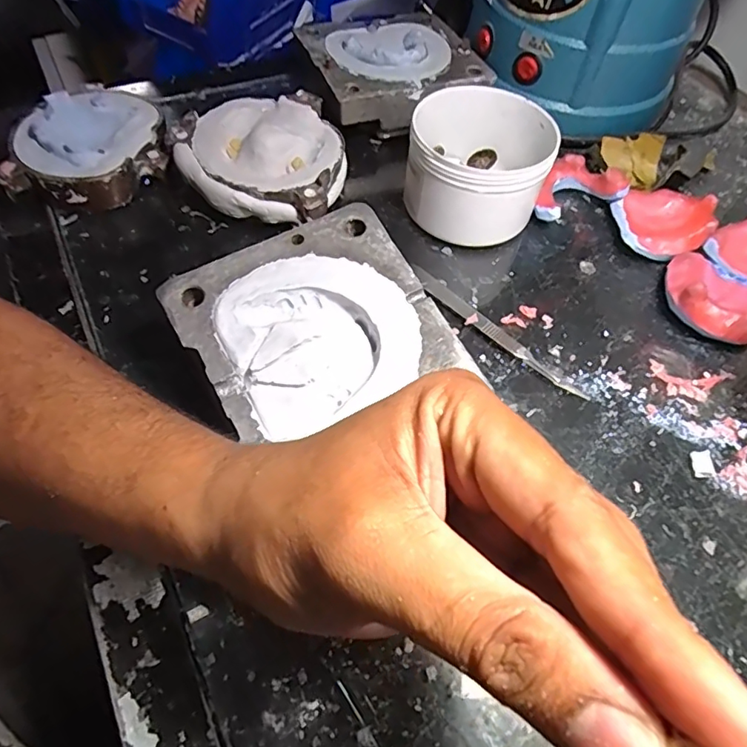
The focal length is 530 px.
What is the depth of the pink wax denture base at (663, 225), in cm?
36.4
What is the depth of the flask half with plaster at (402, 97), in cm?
41.3
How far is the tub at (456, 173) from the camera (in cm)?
34.9
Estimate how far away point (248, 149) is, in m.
0.34
